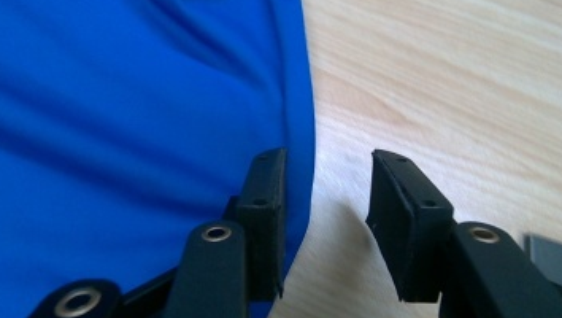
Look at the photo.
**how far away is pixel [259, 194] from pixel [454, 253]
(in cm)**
About 4.1 cm, straight-line.

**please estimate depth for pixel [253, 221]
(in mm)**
I'd say 73 mm.

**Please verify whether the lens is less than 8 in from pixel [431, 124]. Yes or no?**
yes

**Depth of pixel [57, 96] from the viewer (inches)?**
4.8 in, roughly.

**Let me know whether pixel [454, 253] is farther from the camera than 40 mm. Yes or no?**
yes

